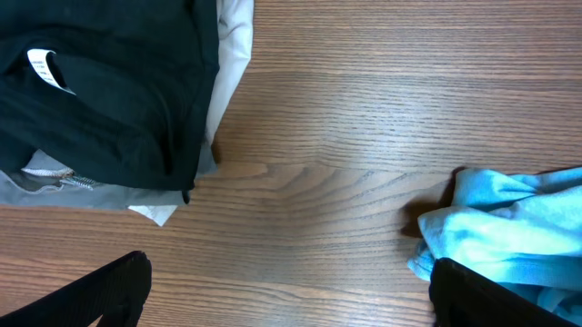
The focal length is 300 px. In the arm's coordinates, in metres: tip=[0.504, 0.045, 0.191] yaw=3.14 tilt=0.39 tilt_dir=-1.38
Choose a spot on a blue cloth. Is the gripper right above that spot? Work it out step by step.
Blue cloth: at (507, 228)
Spot straight below the gripper: (306, 184)
Offset right in the image ≈ 0.163 m
Offset up in the image ≈ -0.026 m
Image right, in the arm's axes = (cos(yaw), sin(yaw)) = (cos(3.14), sin(3.14)) = (-1.000, 0.002)
Image up, in the arm's axes = (-sin(yaw), cos(yaw)) = (-0.002, -1.000)
Move = offset right × image right + offset up × image up = 0.163 × (-1.000, 0.002) + (-0.026) × (-0.002, -1.000) = (-0.163, 0.026) m
New position = tip + move = (0.504, 0.045) + (-0.163, 0.026) = (0.341, 0.071) m
Distance to move = √((-0.163)² + 0.026²) = 0.165 m
Lined up (within 0.02 m)? 0.165 ≥ 0.02, so no
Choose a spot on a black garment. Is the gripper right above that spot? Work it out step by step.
Black garment: at (134, 46)
Spot straight below the gripper: (306, 184)
Offset right in the image ≈ -0.111 m
Offset up in the image ≈ 0.103 m
Image right, in the arm's axes = (cos(yaw), sin(yaw)) = (cos(3.14), sin(3.14)) = (-1.000, 0.002)
Image up, in the arm's axes = (-sin(yaw), cos(yaw)) = (-0.002, -1.000)
Move = offset right × image right + offset up × image up = -0.111 × (-1.000, 0.002) + 0.103 × (-0.002, -1.000) = (0.111, -0.103) m
New position = tip + move = (0.504, 0.045) + (0.111, -0.103) = (0.615, -0.058) m
Distance to move = √(0.111² + (-0.103)²) = 0.151 m
Lined up (within 0.02 m)? 0.151 ≥ 0.02, so no
